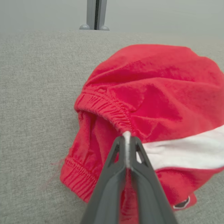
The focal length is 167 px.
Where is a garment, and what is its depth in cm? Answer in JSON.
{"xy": [171, 102], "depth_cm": 12.3}
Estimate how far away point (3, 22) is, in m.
0.498
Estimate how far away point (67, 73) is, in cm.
21.0
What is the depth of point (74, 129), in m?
0.163
